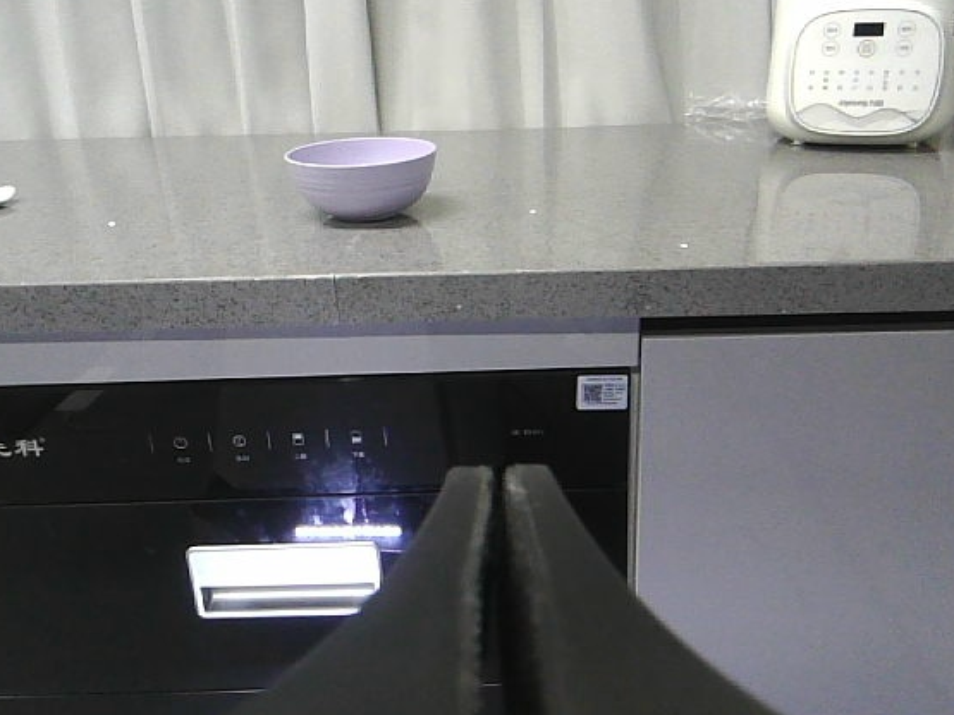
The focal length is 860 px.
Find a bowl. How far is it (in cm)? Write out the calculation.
Location: (358, 179)
Endpoints: (296, 183), (430, 174)
Apparent size = sqrt((430 - 296)^2 + (183 - 174)^2) = 134 px
Actual size: about 11.4 cm
Distance = focal length * actual size / apparent size = 860 * 11.4 / 134 = 73.2 cm
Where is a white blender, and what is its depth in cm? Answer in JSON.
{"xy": [870, 9], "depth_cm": 90.5}
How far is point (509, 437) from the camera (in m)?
0.692
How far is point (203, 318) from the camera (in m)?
0.636
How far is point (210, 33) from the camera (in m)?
1.194
